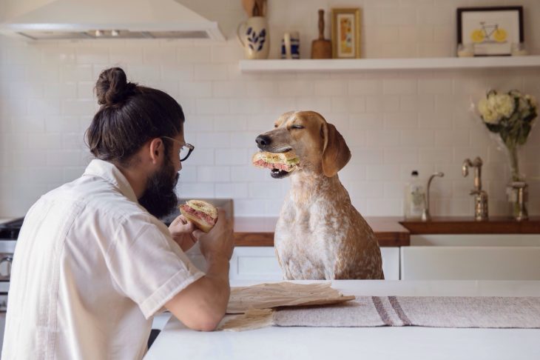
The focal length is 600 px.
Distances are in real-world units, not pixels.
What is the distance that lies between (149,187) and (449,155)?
2687mm

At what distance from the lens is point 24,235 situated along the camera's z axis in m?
1.29

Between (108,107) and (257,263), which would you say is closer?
(108,107)

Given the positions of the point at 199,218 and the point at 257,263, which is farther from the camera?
the point at 257,263

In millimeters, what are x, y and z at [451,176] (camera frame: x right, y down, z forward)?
(1139, -21, 3738)

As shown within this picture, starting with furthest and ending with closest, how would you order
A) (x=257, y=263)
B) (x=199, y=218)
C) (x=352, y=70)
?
(x=352, y=70)
(x=257, y=263)
(x=199, y=218)

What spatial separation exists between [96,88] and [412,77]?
2649 mm

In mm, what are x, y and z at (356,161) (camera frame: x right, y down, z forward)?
(539, -113, 3730)

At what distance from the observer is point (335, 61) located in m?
3.42

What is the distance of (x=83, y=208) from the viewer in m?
1.20

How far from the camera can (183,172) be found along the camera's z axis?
374cm

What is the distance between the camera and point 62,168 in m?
3.75

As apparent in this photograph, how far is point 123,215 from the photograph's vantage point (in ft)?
3.85

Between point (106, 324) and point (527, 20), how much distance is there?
3344 mm

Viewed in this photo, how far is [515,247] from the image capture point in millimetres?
3049

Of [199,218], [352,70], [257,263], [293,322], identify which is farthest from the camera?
[352,70]

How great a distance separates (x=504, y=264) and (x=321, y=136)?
5.01 ft

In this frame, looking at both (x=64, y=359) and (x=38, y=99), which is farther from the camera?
(x=38, y=99)

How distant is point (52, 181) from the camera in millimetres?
3756

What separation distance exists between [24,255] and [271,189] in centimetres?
253

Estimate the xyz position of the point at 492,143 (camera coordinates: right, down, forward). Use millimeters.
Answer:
(1379, -227, 3699)

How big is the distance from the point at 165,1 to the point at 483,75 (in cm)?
199

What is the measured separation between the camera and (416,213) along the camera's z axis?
3539 millimetres
